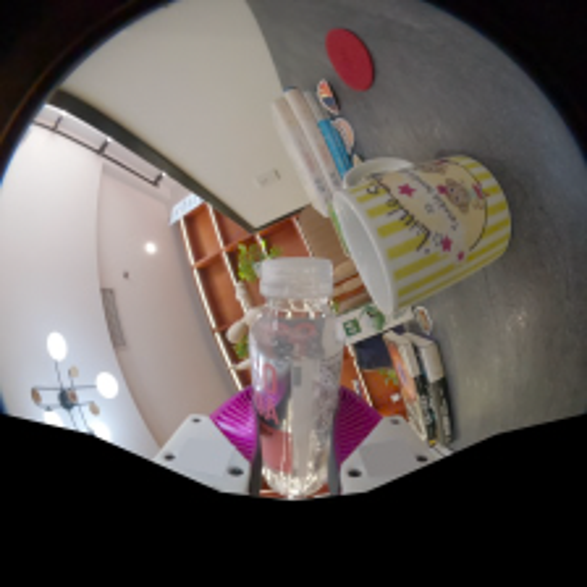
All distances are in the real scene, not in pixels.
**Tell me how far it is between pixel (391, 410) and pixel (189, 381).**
around 2.21 meters

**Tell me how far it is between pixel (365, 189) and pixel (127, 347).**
around 1.89 meters

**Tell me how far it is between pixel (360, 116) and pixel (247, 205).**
around 0.90 meters

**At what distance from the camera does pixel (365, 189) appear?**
around 0.10 meters

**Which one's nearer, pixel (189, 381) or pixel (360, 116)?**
pixel (360, 116)

